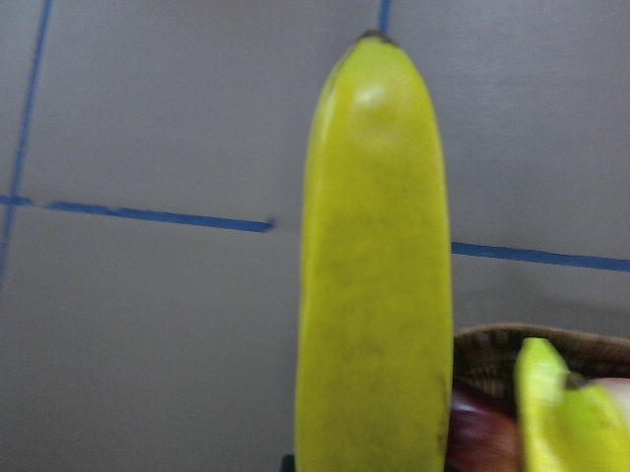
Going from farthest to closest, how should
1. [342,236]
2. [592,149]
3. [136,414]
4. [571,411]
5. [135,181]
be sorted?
1. [135,181]
2. [136,414]
3. [592,149]
4. [571,411]
5. [342,236]

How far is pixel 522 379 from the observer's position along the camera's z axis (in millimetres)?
319

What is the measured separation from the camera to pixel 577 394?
0.874ft

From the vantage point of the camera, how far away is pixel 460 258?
39.9 centimetres

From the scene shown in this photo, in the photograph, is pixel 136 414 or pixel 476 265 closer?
pixel 476 265

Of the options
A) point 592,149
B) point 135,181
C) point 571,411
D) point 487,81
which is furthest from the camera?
point 135,181

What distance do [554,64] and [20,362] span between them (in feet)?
1.99

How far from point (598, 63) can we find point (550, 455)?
0.33 m

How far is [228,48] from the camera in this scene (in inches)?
18.86

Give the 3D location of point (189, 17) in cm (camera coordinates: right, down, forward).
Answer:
(-13.8, -23.7, 49.5)

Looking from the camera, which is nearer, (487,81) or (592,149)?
(592,149)

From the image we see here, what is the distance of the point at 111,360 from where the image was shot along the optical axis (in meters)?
0.46

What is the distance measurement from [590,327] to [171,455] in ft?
1.28

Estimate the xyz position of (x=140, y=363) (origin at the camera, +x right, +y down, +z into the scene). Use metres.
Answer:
(-0.175, 0.128, 0.452)

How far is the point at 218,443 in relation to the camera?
1.389ft

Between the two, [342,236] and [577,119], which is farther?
[577,119]

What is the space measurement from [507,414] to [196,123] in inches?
15.32

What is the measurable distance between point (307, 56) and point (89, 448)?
0.45m

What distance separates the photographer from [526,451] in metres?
0.30

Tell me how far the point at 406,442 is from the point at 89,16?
1.886 ft

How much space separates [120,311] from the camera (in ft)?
1.52

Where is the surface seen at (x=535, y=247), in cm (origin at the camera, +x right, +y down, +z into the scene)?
(18.6, 1.1, 38.7)

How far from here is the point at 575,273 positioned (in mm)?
378
